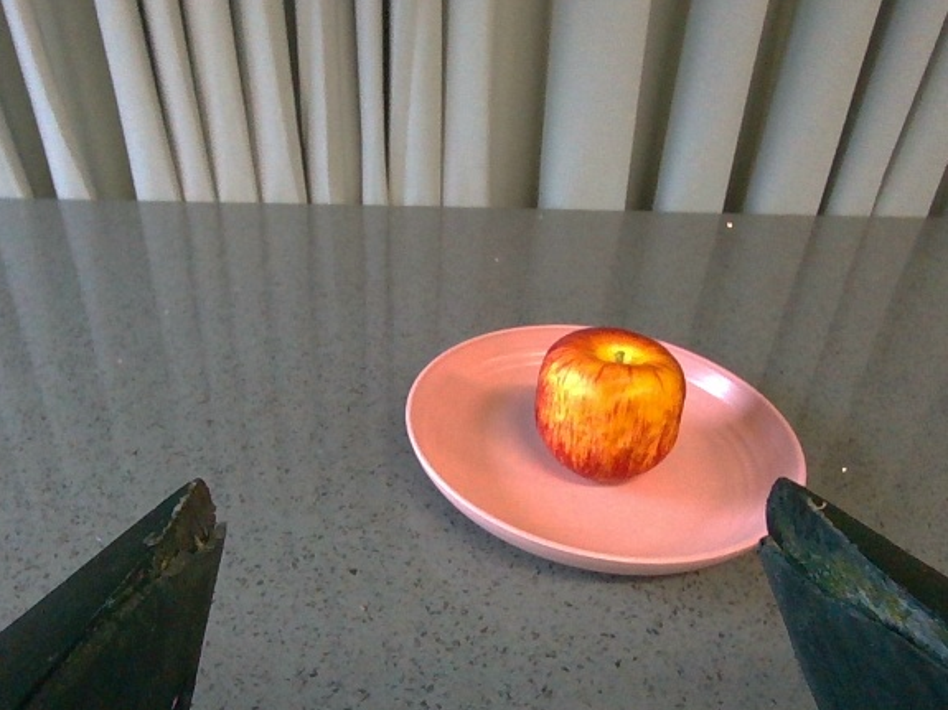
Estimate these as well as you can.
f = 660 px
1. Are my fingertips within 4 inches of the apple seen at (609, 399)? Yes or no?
No.
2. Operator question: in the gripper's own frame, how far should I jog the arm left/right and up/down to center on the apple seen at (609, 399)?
Right by 2.9 inches and down by 3.7 inches.
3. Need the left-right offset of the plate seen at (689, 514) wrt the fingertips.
Right by 4.6 inches.
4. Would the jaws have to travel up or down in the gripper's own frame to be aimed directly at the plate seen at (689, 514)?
Down.
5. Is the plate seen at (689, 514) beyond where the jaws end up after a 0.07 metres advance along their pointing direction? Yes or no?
Yes.
